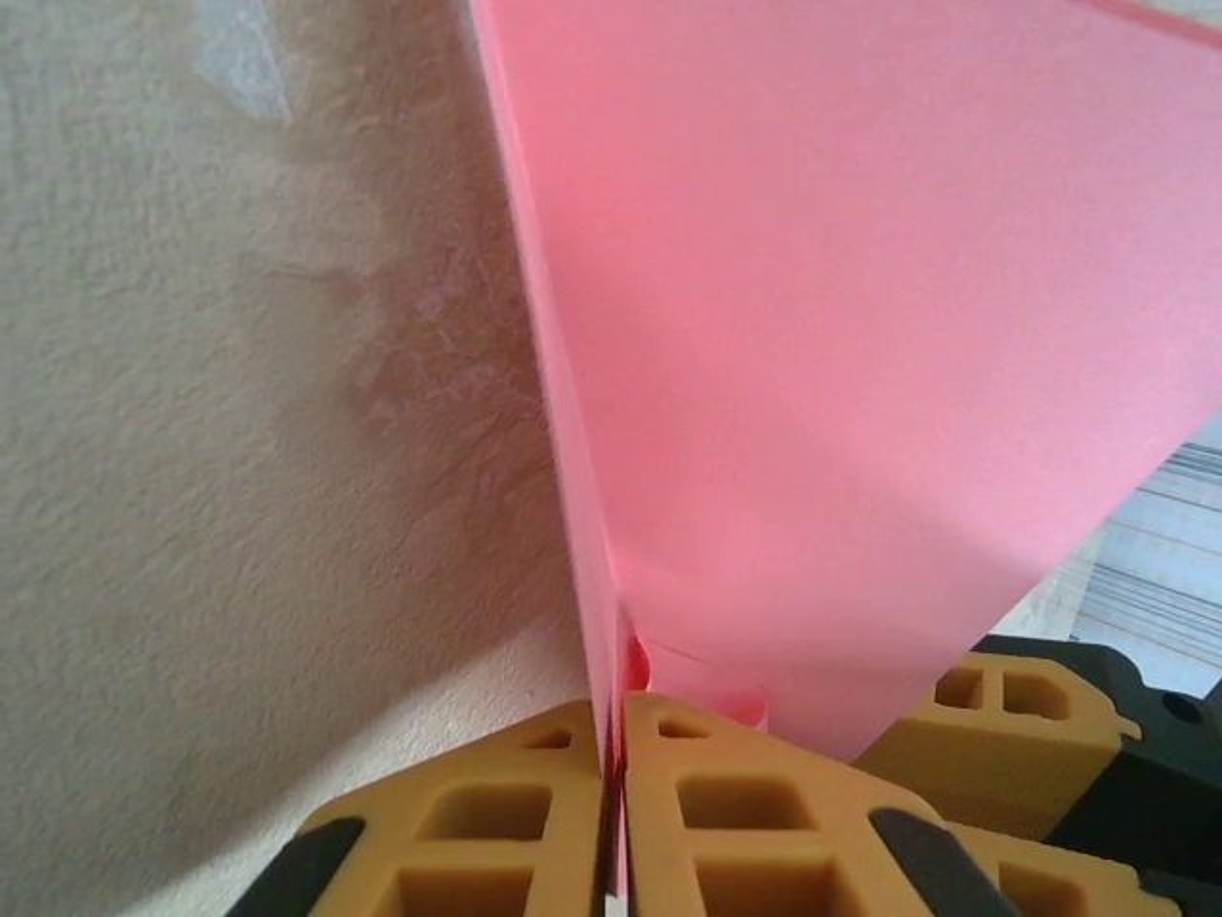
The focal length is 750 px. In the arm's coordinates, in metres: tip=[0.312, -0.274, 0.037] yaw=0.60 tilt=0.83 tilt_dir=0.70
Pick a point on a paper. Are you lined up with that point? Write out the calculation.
Paper: at (860, 344)
Where the gripper would land, going straight down: (503, 655)
Error right in the image ≈ 0.035 m
Error up in the image ≈ 0.045 m
Image right, in the arm's axes = (cos(yaw), sin(yaw)) = (cos(0.60), sin(0.60)) = (0.825, 0.565)
Image up, in the arm's axes = (-sin(yaw), cos(yaw)) = (-0.565, 0.825)
Move = error right * image right + error up * image up = 0.035 * (0.825, 0.565) + 0.045 * (-0.565, 0.825) = (0.003, 0.057) m
Target = tip + move = (0.312, -0.274) + (0.003, 0.057) = (0.315, -0.217) m
Distance to move = sqrt(0.003^2 + 0.057^2) = 0.057 m
Lined up (within 0.02 m)? 0.057 >= 0.02, so no
